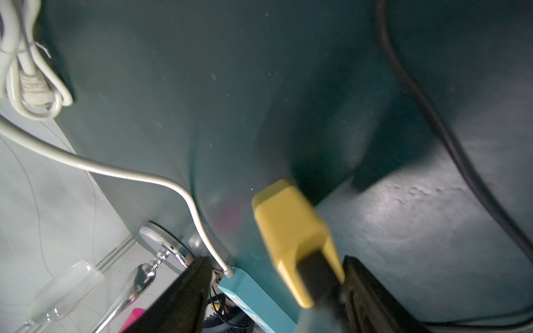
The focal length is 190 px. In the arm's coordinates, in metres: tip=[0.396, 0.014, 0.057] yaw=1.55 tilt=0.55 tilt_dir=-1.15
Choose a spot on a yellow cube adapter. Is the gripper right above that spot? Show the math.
Yellow cube adapter: pixel (295, 232)
Going straight down, the gripper lands at: (303, 202)
Gap right in the picture ≈ 0.008 m (measured in the arm's xy plane; from this camera angle, the point appears left of the landing spot)
Gap up in the picture ≈ 0.028 m (measured in the arm's xy plane; from this camera angle, the point appears below the landing spot)
Picture right, in the arm's axes = (cos(yaw), sin(yaw)) = (cos(1.55), sin(1.55)) = (0.021, 1.000)
Picture up, in the arm's axes = (-sin(yaw), cos(yaw)) = (-1.000, 0.021)
Move = gap right · picture right + gap up · picture up = 0.008 · (0.021, 1.000) + 0.028 · (-1.000, 0.021) = (-0.028, 0.009) m
Target = tip + move = (0.396, 0.014) + (-0.028, 0.009) = (0.368, 0.023) m
Distance to move = √((-0.028)² + 0.009²) = 0.029 m
Lined up (within 0.02 m)? 0.029 ≥ 0.02, so no
